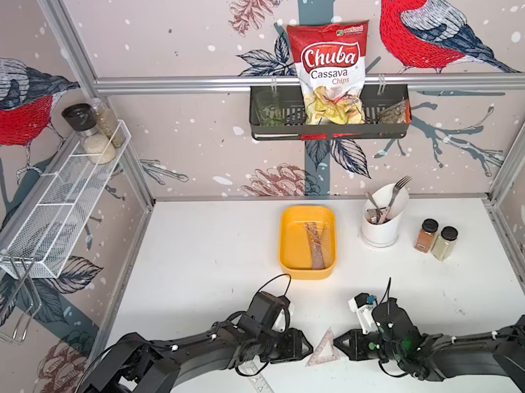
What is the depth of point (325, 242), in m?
1.102
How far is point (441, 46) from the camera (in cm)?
91.3
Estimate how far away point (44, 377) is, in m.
0.791
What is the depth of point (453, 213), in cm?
119.5
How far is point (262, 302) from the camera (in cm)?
72.4
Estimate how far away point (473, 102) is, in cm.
105.1
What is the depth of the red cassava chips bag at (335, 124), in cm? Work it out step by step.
Endpoints: (307, 125), (363, 123)
Physical size ≈ 13.8 cm
Size in pixels = √((363 − 307)² + (125 − 123)²) = 56 px
Focal length ≈ 360 px
Distance from the camera = focal length × physical size / size in pixels = 360 × 13.8 / 56 = 88.7 cm
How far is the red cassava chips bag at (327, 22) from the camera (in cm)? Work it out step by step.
Endpoints: (286, 25), (368, 19)
Physical size ≈ 18.4 cm
Size in pixels = √((368 − 286)² + (25 − 19)²) = 82 px
Distance from the camera = focal length × physical size / size in pixels = 360 × 18.4 / 82 = 80.8 cm
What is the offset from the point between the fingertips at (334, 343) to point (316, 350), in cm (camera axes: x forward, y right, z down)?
0.8, -4.4, 2.1
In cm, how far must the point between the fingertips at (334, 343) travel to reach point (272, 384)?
17.5
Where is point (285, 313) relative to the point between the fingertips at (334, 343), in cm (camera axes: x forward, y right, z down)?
-14.9, -11.3, -10.8
